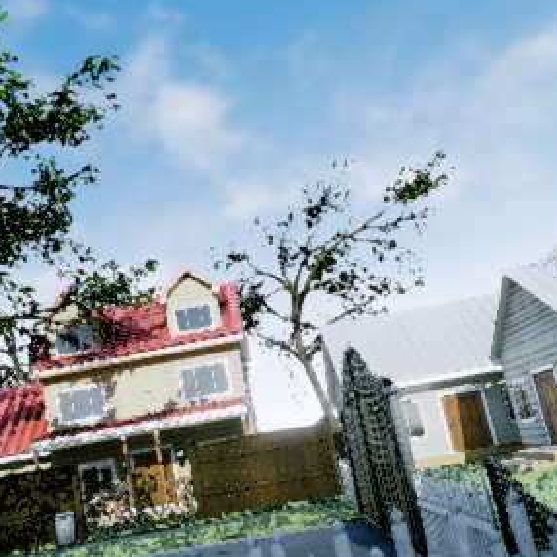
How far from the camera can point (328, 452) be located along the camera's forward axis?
64.0 feet

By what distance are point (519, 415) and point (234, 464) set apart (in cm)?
975

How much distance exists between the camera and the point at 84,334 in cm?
2453

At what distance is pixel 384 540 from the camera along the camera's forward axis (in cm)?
1102

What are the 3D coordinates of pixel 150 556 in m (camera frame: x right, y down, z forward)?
(-3.08, 6.67, 14.11)

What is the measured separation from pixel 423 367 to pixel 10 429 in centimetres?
1709

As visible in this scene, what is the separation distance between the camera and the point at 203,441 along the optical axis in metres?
23.4

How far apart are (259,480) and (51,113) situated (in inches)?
491

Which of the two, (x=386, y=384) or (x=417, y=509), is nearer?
(x=417, y=509)

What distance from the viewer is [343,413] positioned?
14.4m

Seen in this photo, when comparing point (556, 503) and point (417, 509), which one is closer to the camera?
point (417, 509)

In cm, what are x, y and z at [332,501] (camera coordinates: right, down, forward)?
(153, 687, 1873)

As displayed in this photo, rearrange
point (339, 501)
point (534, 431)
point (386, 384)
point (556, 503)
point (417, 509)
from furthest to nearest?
point (534, 431)
point (339, 501)
point (556, 503)
point (386, 384)
point (417, 509)

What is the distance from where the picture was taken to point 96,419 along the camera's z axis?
23539mm

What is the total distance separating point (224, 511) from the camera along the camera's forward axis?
62.2 ft

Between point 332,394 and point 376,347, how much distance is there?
5.07 m

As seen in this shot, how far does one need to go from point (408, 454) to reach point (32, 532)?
15385 mm

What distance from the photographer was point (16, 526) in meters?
18.7

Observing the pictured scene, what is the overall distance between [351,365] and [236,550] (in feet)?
15.7

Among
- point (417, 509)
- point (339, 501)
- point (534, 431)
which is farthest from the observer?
point (534, 431)

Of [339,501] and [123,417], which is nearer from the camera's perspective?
[339,501]

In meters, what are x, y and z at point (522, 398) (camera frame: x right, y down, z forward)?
(7.88, 4.08, 21.27)

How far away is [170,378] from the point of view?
24018mm
